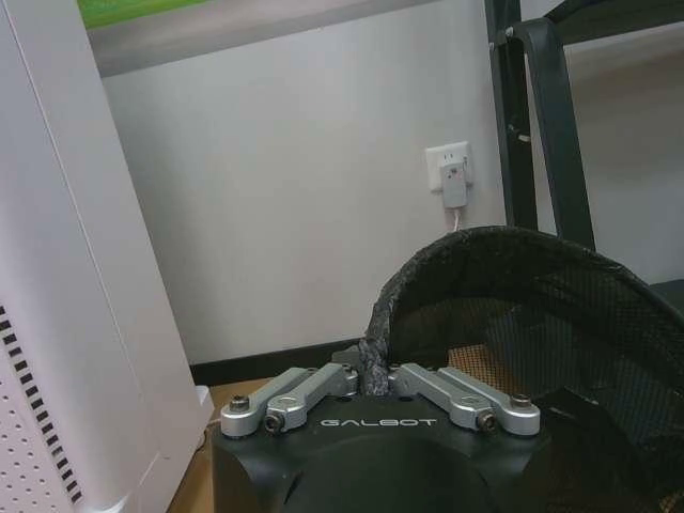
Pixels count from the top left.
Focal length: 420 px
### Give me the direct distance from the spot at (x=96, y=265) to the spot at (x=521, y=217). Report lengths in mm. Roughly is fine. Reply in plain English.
Approximately 632 millimeters.

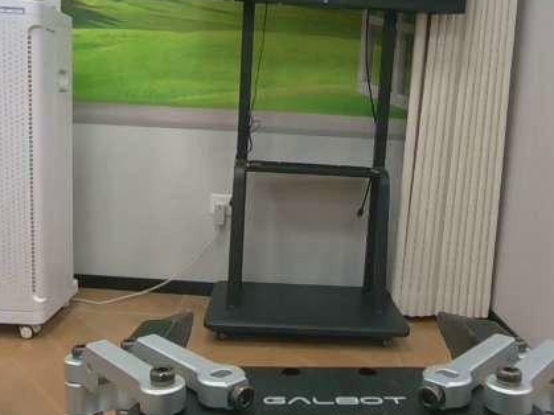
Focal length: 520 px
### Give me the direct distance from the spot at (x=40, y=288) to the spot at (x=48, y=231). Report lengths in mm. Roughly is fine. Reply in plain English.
Approximately 182 millimeters.

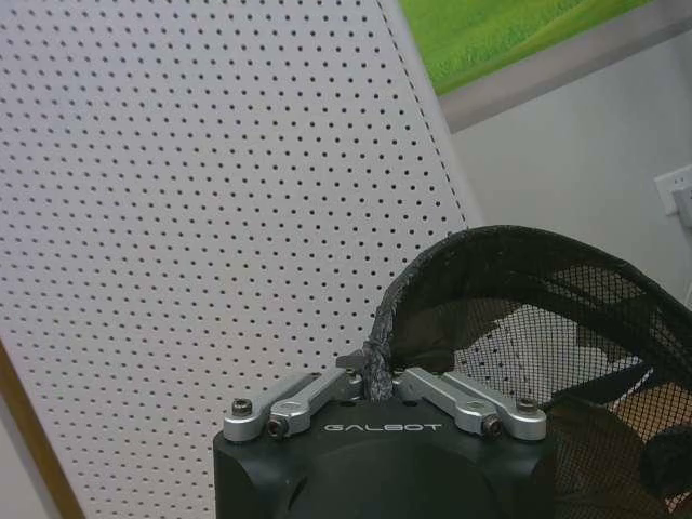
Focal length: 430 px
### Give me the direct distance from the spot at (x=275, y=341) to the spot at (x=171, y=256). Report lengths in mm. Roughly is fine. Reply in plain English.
Approximately 142 millimeters.

